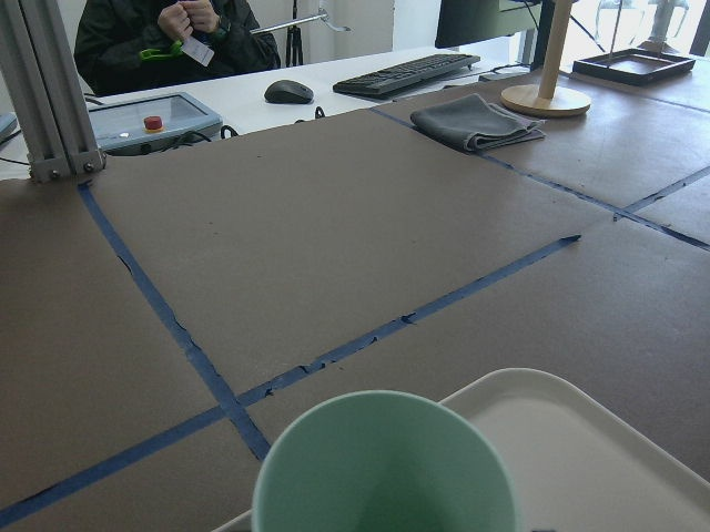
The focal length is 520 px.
From the surface at (73, 399) to the surface at (263, 368) it is 10.6 cm.
Along the camera's viewing axis, the surface at (340, 333) is 33.7 cm out.
In camera coordinates, the surface at (53, 21) has a depth of 45.9 cm.
Taking depth into account, the surface at (53, 21) and the surface at (242, 495) are 45.0 cm apart.
